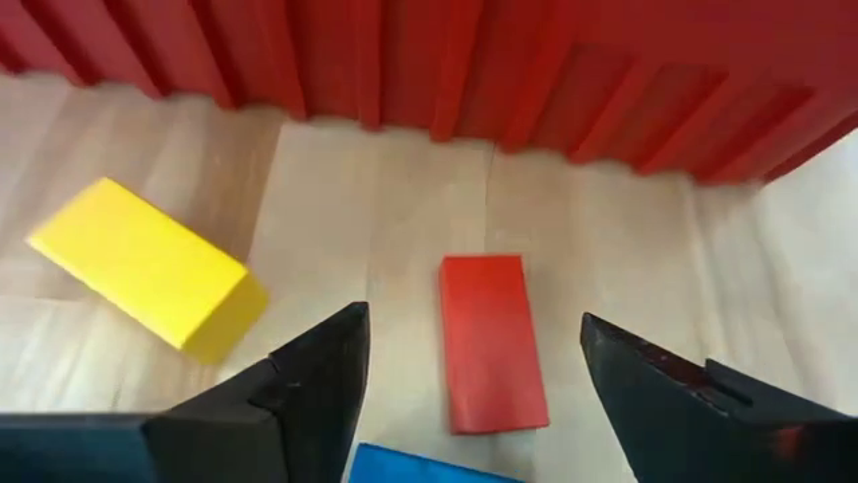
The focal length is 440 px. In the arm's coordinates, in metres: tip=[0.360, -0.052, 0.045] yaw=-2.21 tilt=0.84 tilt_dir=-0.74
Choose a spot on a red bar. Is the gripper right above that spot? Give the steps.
Red bar: at (489, 341)
Where the gripper would land: (449, 359)
Gap right in the image ~ 0.014 m
Gap up in the image ~ 0.006 m
Image right, in the arm's axes = (cos(yaw), sin(yaw)) = (cos(-2.21), sin(-2.21)) = (-0.597, -0.803)
Image up, in the arm's axes = (-sin(yaw), cos(yaw)) = (0.803, -0.597)
Move = gap right * image right + gap up * image up = 0.014 * (-0.597, -0.803) + 0.006 * (0.803, -0.597) = (-0.004, -0.015) m
Goal = tip + move = (0.360, -0.052) + (-0.004, -0.015) = (0.356, -0.067) m
Distance to move = sqrt((-0.004)**2 + (-0.015)**2) = 0.016 m
Lined up (within 0.02 m)? 0.016 < 0.02, so yes
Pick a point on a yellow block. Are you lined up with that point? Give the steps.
Yellow block: at (145, 269)
Where the gripper would land: (449, 359)
Gap right in the image ~ -0.095 m
Gap up in the image ~ 0.020 m
Image right, in the arm's axes = (cos(yaw), sin(yaw)) = (cos(-2.21), sin(-2.21)) = (-0.597, -0.803)
Image up, in the arm's axes = (-sin(yaw), cos(yaw)) = (0.803, -0.597)
Move = gap right * image right + gap up * image up = -0.095 * (-0.597, -0.803) + 0.020 * (0.803, -0.597) = (0.073, 0.064) m
Goal = tip + move = (0.360, -0.052) + (0.073, 0.064) = (0.433, 0.012) m
Distance to move = sqrt(0.073**2 + 0.064**2) = 0.097 m
Lined up (within 0.02 m)? 0.097 >= 0.02, so no
